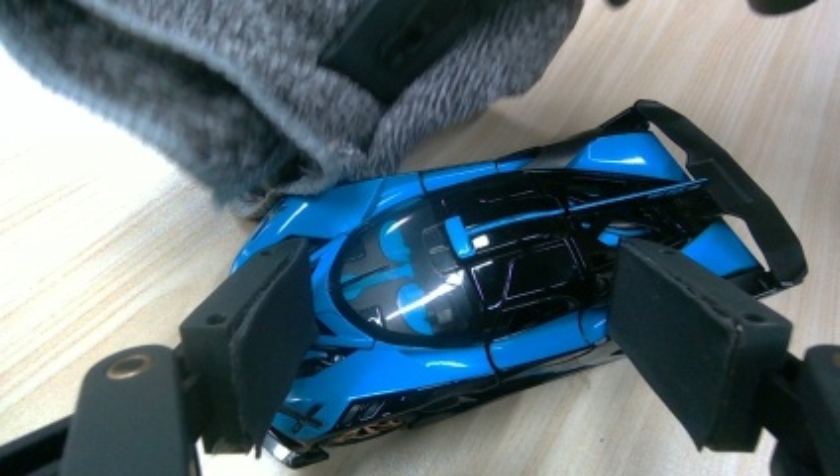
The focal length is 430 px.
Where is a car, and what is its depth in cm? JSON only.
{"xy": [462, 252], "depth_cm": 10.1}
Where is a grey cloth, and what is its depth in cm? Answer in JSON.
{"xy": [199, 72], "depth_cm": 10.1}
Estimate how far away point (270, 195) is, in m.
0.122
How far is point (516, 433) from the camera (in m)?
0.113
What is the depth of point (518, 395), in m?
0.118
